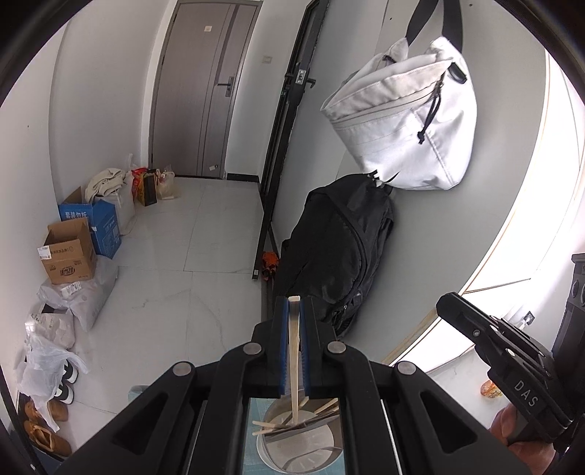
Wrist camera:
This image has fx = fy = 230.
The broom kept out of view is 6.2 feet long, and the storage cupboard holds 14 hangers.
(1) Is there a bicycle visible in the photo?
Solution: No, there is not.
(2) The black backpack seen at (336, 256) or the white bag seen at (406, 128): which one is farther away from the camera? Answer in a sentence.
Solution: The black backpack lies farther out.
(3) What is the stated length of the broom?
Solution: 6.2 feet
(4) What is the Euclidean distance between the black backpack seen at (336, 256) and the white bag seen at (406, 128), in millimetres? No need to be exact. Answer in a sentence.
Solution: I'd say 250 mm.
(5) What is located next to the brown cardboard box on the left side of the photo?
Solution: A blue box is next to the brown cardboard box.
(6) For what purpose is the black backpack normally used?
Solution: It is normally used for carrying personal belongings on one's back.
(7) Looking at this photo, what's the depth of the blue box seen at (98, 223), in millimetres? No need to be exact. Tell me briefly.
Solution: 813 mm from the camera.
